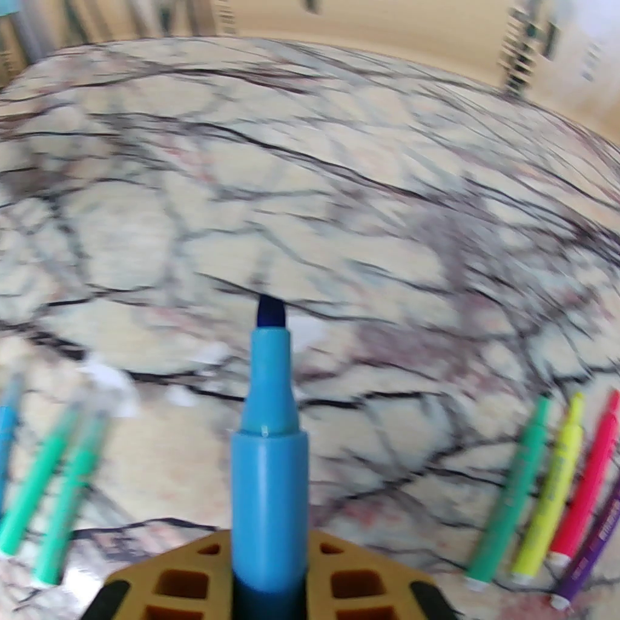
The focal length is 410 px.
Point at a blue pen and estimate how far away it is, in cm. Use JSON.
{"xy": [269, 476], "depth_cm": 6.6}
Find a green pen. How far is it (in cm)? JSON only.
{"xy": [508, 508], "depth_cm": 16.7}
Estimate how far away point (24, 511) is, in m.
0.186
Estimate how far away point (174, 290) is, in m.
0.258
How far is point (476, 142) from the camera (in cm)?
31.0
